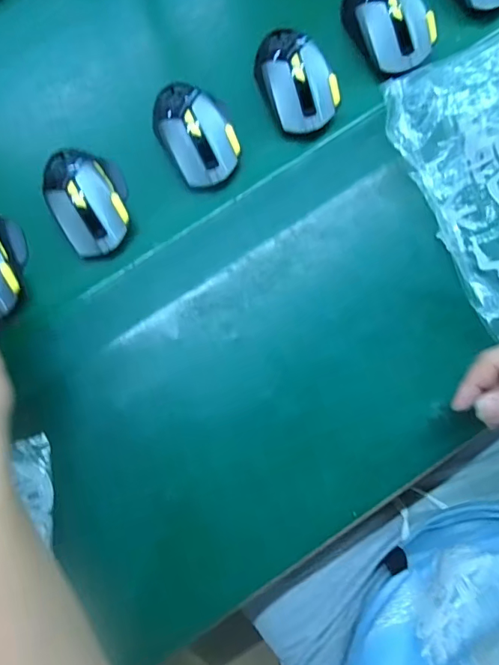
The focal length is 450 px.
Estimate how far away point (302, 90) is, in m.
0.43
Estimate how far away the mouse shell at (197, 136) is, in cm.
43.4
